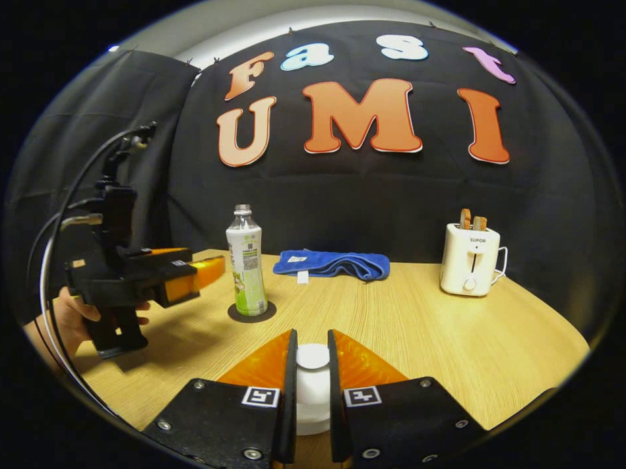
**Question:** How far is the wooden table seen at (446, 340) from me, looking through this camera?
**Answer:** ~9.3 inches

**Question:** Tell me how far into the scene the cream toaster seen at (469, 267) sits, measured from the camera.
**Answer:** ~13.9 inches

**Question:** Tell me if the folded blue towel seen at (331, 263) is farther away than the bottle seen at (247, 268). Answer yes or no.
**Answer:** yes

